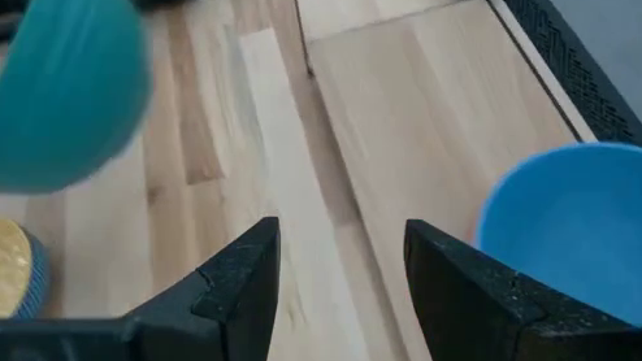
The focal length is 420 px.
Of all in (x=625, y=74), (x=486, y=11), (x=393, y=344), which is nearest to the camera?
(x=393, y=344)

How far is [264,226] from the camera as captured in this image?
10.0 cm

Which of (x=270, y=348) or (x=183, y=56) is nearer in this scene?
(x=270, y=348)

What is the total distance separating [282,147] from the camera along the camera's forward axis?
1.455 feet

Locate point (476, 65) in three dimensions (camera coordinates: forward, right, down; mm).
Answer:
(428, 155, -115)

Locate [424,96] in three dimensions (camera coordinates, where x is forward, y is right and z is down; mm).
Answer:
(416, 100, -82)

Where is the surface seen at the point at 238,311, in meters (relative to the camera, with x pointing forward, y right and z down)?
(0.067, -0.013, 0.021)

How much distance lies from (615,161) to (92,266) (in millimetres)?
426

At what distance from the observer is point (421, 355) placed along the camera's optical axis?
1.033ft

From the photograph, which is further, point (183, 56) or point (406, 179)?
point (183, 56)

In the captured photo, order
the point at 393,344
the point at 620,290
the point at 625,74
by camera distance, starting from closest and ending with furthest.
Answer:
1. the point at 620,290
2. the point at 393,344
3. the point at 625,74

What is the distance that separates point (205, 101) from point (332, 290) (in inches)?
9.93

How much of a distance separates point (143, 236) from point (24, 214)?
5.40 inches

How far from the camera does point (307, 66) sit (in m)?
0.478

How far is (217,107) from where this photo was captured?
1.543 feet

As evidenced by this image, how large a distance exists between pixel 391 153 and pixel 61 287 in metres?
0.333

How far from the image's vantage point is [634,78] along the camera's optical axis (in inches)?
52.08

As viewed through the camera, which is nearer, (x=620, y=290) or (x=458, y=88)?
(x=620, y=290)

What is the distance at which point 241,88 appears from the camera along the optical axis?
480mm

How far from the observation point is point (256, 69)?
491mm

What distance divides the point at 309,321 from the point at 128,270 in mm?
178

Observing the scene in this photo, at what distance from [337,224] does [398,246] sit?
7.3 cm

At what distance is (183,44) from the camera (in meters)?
0.515
